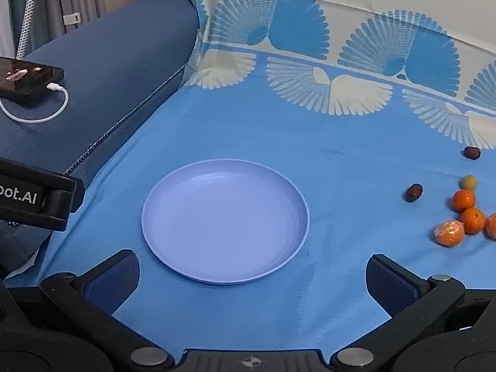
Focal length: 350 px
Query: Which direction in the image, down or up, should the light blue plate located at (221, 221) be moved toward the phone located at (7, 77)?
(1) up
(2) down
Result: 1
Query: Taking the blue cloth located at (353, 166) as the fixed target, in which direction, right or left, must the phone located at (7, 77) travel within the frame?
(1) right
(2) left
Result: 1
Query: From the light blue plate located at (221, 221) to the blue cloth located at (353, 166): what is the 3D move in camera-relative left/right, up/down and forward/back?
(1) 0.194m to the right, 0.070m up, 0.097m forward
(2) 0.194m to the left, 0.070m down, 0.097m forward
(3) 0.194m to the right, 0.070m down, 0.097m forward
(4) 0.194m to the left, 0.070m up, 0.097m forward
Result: 1
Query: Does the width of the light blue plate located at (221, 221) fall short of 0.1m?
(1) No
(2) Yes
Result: 1
